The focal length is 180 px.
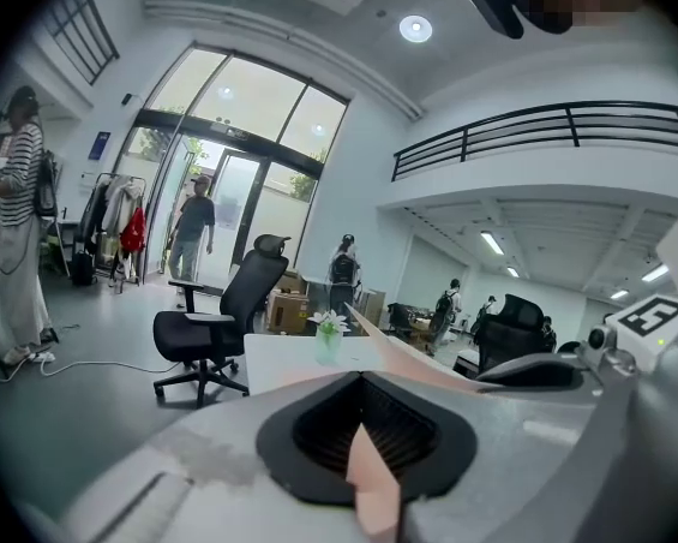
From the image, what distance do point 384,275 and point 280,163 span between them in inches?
110.85

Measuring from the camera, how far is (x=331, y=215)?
300.1 cm

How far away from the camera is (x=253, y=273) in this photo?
1161 mm

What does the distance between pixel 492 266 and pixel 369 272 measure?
3.854 metres

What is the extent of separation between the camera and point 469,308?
451.0cm

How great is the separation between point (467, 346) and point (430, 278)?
199.7 centimetres

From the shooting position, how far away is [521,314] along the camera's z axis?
27.17 inches

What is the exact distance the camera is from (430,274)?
418.0 centimetres

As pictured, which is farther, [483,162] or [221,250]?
[221,250]

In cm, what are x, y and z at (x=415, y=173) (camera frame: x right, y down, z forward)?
(130.3, -172.1, 277.0)

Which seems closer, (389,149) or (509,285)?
(389,149)

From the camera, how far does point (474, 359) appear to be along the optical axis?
1.412 m

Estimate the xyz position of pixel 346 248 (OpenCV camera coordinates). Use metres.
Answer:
(0.092, -0.306, 2.346)

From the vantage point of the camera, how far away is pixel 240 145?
2.378 m

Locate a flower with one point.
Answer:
(328, 335)

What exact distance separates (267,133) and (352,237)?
2.253 m

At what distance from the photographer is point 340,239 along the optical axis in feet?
10.210

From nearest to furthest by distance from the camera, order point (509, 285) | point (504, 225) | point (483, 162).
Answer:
1. point (483, 162)
2. point (504, 225)
3. point (509, 285)
